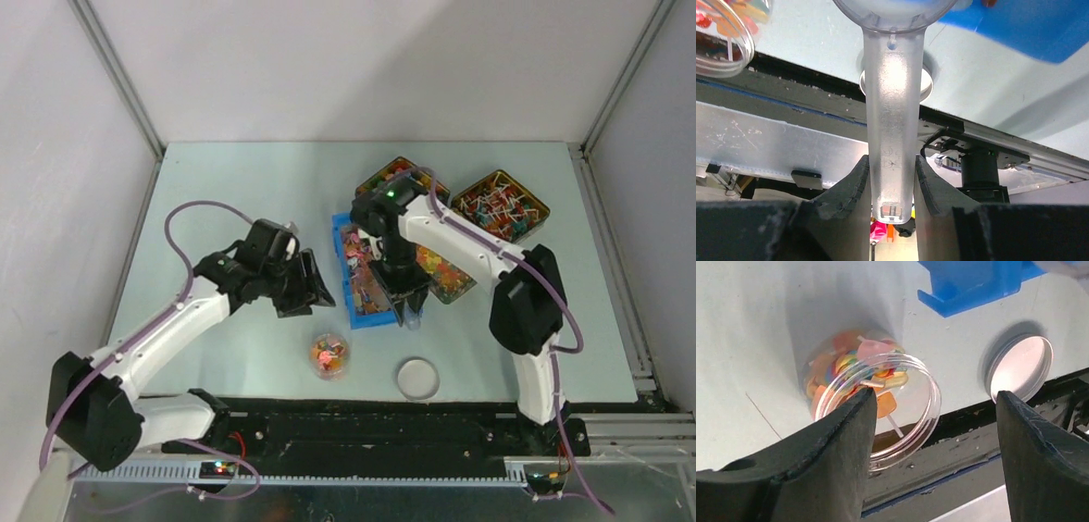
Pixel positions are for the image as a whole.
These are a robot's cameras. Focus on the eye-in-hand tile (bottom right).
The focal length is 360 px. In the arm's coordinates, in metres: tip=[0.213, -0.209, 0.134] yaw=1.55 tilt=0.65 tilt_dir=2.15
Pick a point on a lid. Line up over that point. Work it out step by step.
Lid: pixel (1020, 365)
Where the gripper would land: (835, 298)
Gap right in the image ≈ 0.182 m
Gap up in the image ≈ -0.115 m
Image right, in the arm's axes = (cos(yaw), sin(yaw)) = (cos(1.55), sin(1.55)) = (0.021, 1.000)
Image up, in the arm's axes = (-sin(yaw), cos(yaw)) = (-1.000, 0.021)
Move = gap right * image right + gap up * image up = 0.182 * (0.021, 1.000) + (-0.115) * (-1.000, 0.021) = (0.119, 0.180) m
Goal = tip + move = (0.213, -0.209) + (0.119, 0.180) = (0.332, -0.029) m
Length of the move = sqrt(0.119^2 + 0.180^2) = 0.216 m
Lined up to begin with (within 0.02 m)? 0.216 >= 0.02, so no
